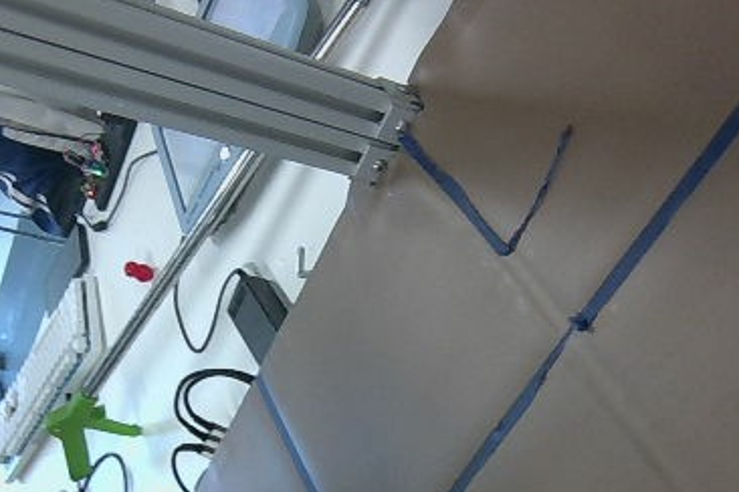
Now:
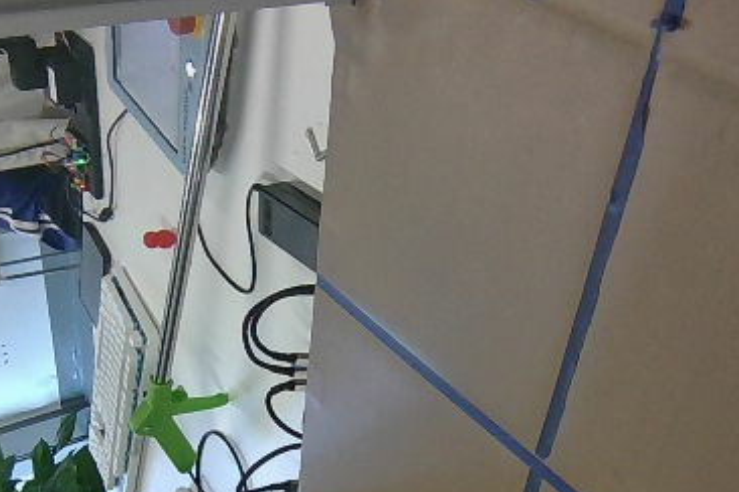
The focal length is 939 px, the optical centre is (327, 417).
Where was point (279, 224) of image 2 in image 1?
[246, 312]
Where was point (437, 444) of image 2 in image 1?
out of view
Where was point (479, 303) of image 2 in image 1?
[374, 457]
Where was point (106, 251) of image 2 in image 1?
[86, 255]
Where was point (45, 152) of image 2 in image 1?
[67, 145]
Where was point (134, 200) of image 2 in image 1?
[131, 227]
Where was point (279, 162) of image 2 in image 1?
[267, 261]
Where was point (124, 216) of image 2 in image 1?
[115, 236]
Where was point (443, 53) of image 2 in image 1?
[421, 257]
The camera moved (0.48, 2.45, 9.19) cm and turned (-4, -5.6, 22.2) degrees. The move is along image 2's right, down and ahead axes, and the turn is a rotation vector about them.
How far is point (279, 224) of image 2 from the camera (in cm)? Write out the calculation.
Match in image 1: (246, 312)
Lens distortion: small
Corrected for the turn = (246, 312) rotated by (4, 5.6, -22.2) degrees = (289, 268)
Parallax in y = 268 − 224 = 44 px
Pixels from centre = 268 − 417 = -149 px
Depth = (focal length × move down − pixels from centre × move ahead) / parallax = (939 × 2.45 − (-149) × 9.19) / 44 = (2300.55 − (-1369.31)) / 44 = 3669.86 / 44 = 83.4 cm
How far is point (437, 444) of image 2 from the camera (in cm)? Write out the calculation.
Match in image 1: out of view, so can't triangulate
Estimated depth ≈ 63.8 cm
